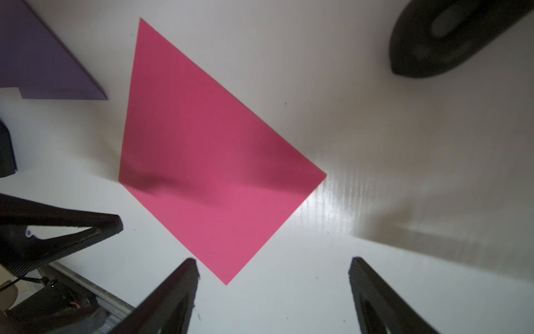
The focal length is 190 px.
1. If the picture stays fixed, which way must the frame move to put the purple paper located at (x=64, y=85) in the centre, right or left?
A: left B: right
A
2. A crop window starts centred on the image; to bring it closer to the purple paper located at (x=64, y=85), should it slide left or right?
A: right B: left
B
